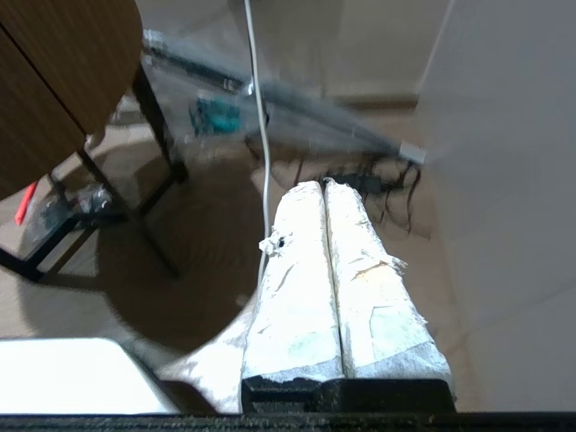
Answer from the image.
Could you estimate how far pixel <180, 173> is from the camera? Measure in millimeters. 863 millimeters
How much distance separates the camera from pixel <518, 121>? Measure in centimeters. 42 centimeters
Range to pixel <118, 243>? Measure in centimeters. 82 centimeters
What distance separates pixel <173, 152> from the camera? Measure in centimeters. 75 centimeters
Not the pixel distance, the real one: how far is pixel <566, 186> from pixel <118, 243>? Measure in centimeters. 78 centimeters
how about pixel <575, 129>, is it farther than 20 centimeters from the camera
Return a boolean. true
